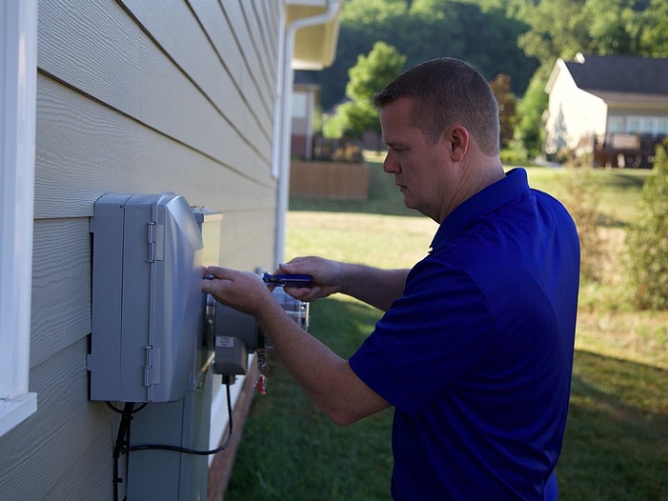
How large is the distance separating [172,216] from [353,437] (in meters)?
3.88

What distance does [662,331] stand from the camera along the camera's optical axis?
358 inches

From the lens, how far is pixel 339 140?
29726 millimetres

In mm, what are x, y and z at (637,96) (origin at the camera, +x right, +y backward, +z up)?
(3448, -8968, 1751)

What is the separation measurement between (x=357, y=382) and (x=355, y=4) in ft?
130

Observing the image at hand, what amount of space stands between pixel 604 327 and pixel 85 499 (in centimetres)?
884

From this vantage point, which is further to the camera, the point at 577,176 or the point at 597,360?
the point at 577,176

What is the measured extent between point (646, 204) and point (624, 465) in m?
6.01

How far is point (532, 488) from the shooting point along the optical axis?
174 centimetres

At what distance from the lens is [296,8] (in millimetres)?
8252

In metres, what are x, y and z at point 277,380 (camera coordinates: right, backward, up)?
(-0.47, -6.56, -1.08)

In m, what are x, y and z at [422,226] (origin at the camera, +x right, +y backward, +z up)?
(2.46, -21.94, 0.67)

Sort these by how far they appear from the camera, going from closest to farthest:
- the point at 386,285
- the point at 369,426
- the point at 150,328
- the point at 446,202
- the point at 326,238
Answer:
the point at 150,328, the point at 446,202, the point at 386,285, the point at 369,426, the point at 326,238

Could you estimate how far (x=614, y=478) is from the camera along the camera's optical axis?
4719mm

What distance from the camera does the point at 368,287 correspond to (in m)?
2.42

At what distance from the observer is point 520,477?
1.71 metres

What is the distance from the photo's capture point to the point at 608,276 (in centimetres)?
1128

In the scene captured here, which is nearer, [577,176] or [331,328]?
[331,328]

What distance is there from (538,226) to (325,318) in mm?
7257

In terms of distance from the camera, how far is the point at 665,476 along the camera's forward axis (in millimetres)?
4762

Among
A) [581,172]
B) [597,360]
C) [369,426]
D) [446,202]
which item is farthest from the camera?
[581,172]

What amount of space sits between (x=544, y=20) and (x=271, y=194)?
22.9 feet

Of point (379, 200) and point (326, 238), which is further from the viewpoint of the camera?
point (379, 200)
